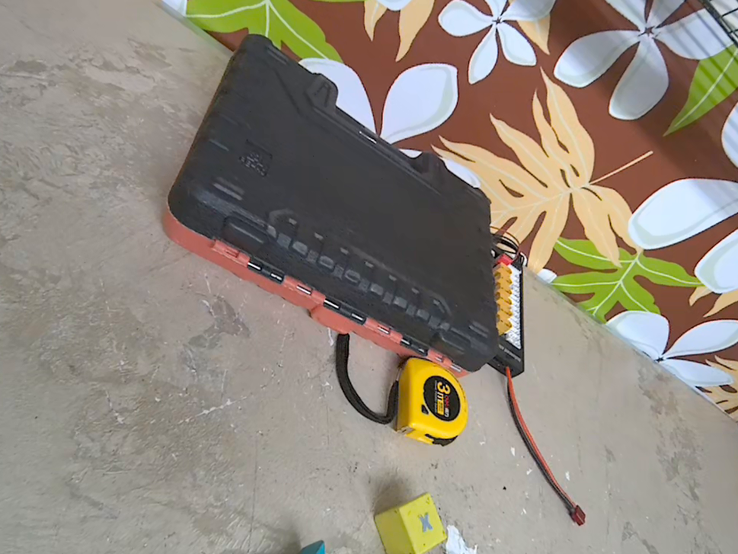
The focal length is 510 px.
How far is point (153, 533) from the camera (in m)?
0.27
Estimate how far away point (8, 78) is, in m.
0.33
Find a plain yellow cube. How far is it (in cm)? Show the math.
Pixel: (411, 529)
Endpoints: (381, 541), (440, 517)
Apparent span = sqrt((440 - 381)^2 + (541 - 517)^2) = 64 px
Real span ≈ 4.1 cm
Distance from the camera = focal length * real span / apparent span = 510 * 4.1 / 64 = 32.7 cm
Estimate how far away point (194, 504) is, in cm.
28.4
